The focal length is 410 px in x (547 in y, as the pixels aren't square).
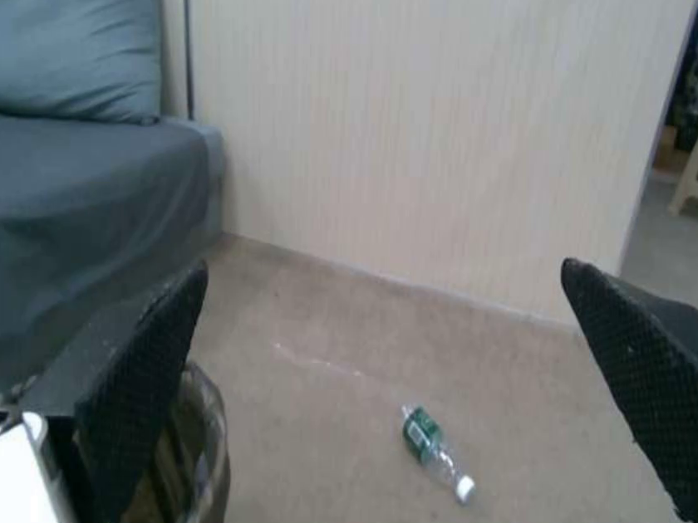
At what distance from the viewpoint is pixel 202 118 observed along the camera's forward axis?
132.8cm

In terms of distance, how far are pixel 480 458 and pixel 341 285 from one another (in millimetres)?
591

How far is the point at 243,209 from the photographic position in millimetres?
1388

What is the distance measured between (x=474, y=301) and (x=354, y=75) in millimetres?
612

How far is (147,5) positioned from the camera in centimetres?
119.4

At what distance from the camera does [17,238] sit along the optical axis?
673 millimetres

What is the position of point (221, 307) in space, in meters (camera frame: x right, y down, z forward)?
(-0.332, 0.091, 1.063)

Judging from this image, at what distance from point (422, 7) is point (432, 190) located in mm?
362

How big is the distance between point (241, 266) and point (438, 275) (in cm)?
60.3

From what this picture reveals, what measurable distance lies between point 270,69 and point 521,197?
76.8 cm

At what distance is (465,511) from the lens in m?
0.660

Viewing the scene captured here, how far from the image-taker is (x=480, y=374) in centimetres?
95.3

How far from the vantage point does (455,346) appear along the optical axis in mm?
1031

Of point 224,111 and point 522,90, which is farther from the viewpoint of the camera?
point 224,111

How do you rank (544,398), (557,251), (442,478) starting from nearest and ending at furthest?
(442,478) → (544,398) → (557,251)

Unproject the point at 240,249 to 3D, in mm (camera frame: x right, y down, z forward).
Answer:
(-355, -29, 1337)

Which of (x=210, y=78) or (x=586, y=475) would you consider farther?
(x=210, y=78)

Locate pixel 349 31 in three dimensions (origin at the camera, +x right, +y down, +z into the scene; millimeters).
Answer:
(1, -468, 1103)

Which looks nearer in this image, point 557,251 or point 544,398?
point 544,398

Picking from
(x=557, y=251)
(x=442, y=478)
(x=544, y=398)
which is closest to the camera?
(x=442, y=478)

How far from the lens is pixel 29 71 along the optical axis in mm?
1054

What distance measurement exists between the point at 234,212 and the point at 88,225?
2.018 ft

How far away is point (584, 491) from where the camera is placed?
2.339 ft
